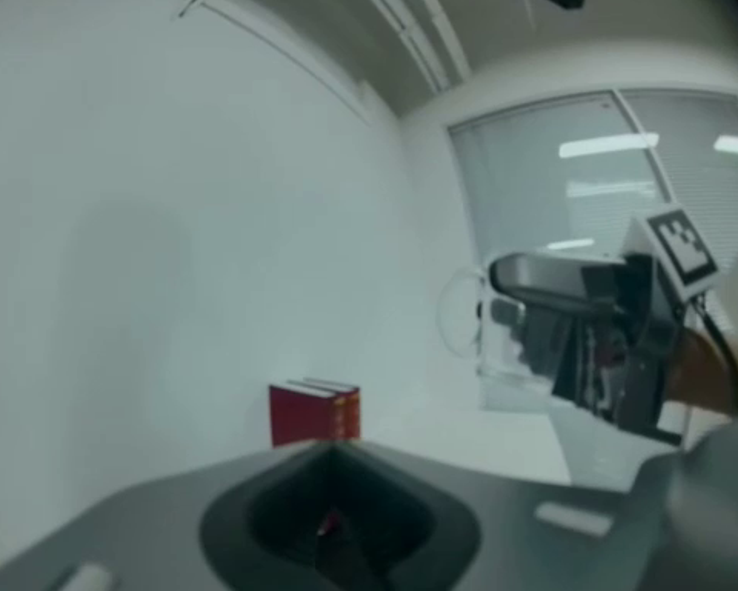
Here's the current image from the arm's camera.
Relative to the camera, the surface at [288, 273] is deeper than the surface at [196, 316] by 19.0 cm.
Straight-line distance, the surface at [234, 325] to the surface at [288, 273]: 18.1 cm.
The distance from the camera to the surface at [214, 165] is 38.6 cm.
